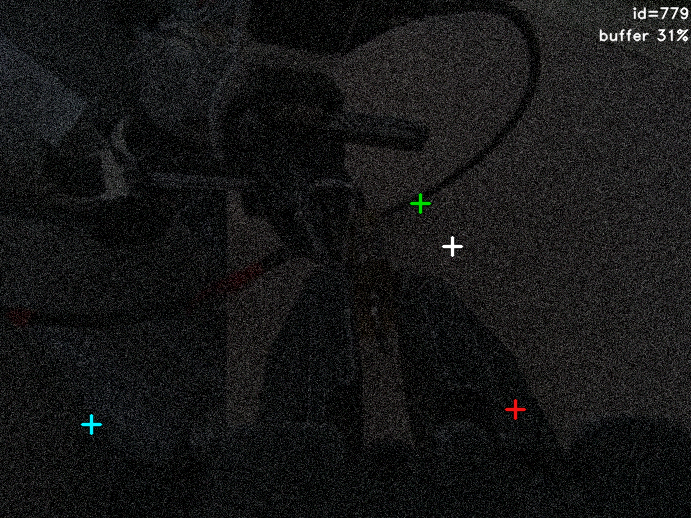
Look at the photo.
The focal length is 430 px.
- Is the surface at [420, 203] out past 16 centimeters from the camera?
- Yes
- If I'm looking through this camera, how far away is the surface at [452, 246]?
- Approximately 27.7 centimeters.
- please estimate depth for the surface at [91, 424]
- Maybe 28.6 centimeters.
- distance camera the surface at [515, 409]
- That's 6.0 centimeters.
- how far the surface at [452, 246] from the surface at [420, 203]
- Straight line: 5.2 centimeters.
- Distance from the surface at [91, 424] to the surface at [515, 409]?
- Straight line: 31.1 centimeters.
